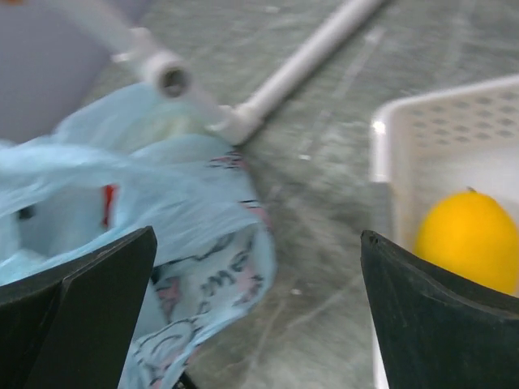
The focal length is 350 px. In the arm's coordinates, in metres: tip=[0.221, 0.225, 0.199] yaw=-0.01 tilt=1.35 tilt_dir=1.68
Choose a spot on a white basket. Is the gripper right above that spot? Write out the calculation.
White basket: pixel (502, 137)
Spot straight below the gripper: (369, 300)
Offset right in the image: about 0.124 m
Offset up in the image: about 0.112 m
Image right, in the arm's axes = (cos(yaw), sin(yaw)) = (cos(-0.01), sin(-0.01)) = (1.000, -0.010)
Image up, in the arm's axes = (-sin(yaw), cos(yaw)) = (0.010, 1.000)
Move = offset right * image right + offset up * image up = 0.124 * (1.000, -0.010) + 0.112 * (0.010, 1.000) = (0.125, 0.111) m
New position = tip + move = (0.221, 0.225) + (0.125, 0.111) = (0.346, 0.336) m
Length of the move = sqrt(0.125^2 + 0.111^2) = 0.167 m
Lined up (within 0.02 m)? 0.167 >= 0.02, so no
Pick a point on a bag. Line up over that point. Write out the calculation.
Bag: pixel (178, 181)
Spot straight below the gripper: (369, 300)
Offset right in the image: about -0.072 m
Offset up in the image: about 0.054 m
Image right, in the arm's axes = (cos(yaw), sin(yaw)) = (cos(-0.01), sin(-0.01)) = (1.000, -0.010)
Image up, in the arm's axes = (-sin(yaw), cos(yaw)) = (0.010, 1.000)
Move = offset right * image right + offset up * image up = -0.072 * (1.000, -0.010) + 0.054 * (0.010, 1.000) = (-0.071, 0.055) m
New position = tip + move = (0.221, 0.225) + (-0.071, 0.055) = (0.150, 0.280) m
Length of the move = sqrt((-0.071)^2 + 0.055^2) = 0.090 m
Lined up before the move (within 0.02 m)? 0.090 >= 0.02, so no
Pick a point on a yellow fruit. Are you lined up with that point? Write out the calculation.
Yellow fruit: pixel (469, 241)
Spot straight below the gripper: (369, 300)
Offset right in the image: about 0.082 m
Offset up in the image: about 0.021 m
Image right, in the arm's axes = (cos(yaw), sin(yaw)) = (cos(-0.01), sin(-0.01)) = (1.000, -0.010)
Image up, in the arm's axes = (-sin(yaw), cos(yaw)) = (0.010, 1.000)
Move = offset right * image right + offset up * image up = 0.082 * (1.000, -0.010) + 0.021 * (0.010, 1.000) = (0.082, 0.020) m
New position = tip + move = (0.221, 0.225) + (0.082, 0.020) = (0.303, 0.245) m
Length of the move = sqrt(0.082^2 + 0.020^2) = 0.084 m
Lined up (within 0.02 m)? 0.084 >= 0.02, so no
